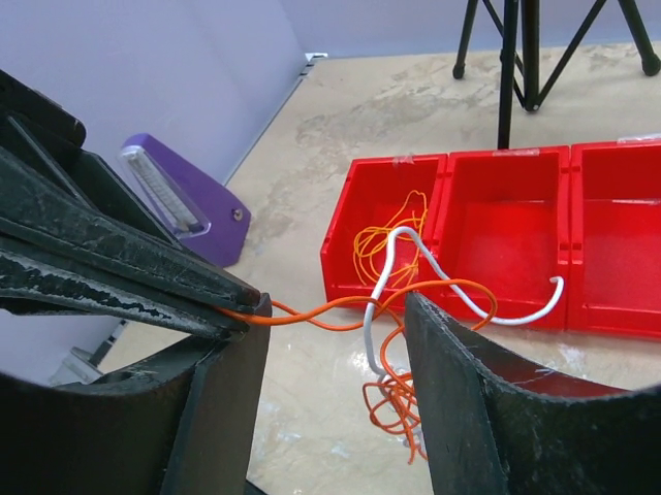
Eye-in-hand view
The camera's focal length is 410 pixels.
In the image, the sideways direction away from the thin yellow-orange coil seen at x=375, y=228 for the gripper is left.
To line up with the gripper, the red tray seen at x=384, y=175 must be moved to the left in this image.
